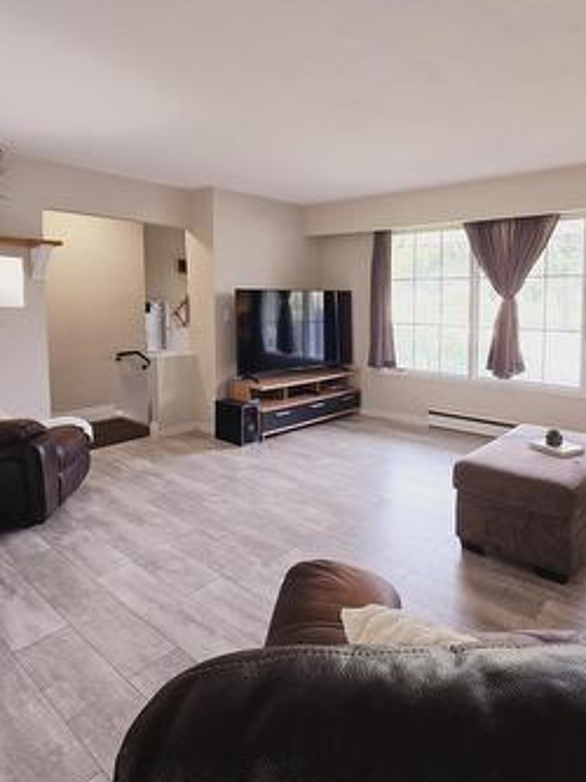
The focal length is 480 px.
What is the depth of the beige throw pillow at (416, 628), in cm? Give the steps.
Endpoints: (344, 635), (472, 636)
True size ≈ 24.2 cm
Apparent size = √((472 - 344)² + (636 - 635)²) = 128 px
Distance from the camera = focal length · true size / apparent size = 480 · 24.2 / 128 = 90.8 cm
